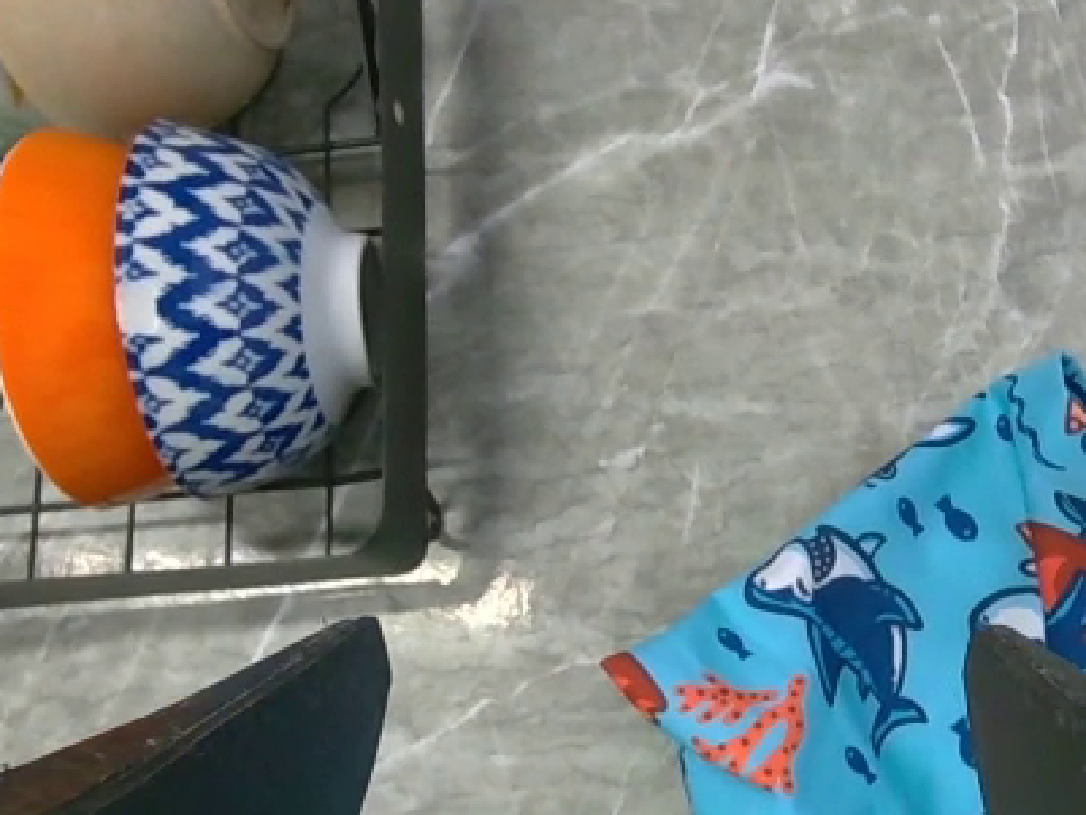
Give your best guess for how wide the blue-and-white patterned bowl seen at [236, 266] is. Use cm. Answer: 6.4
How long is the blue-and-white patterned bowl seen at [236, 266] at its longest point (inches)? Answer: 4.0
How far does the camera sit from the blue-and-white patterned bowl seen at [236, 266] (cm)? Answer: 29.2
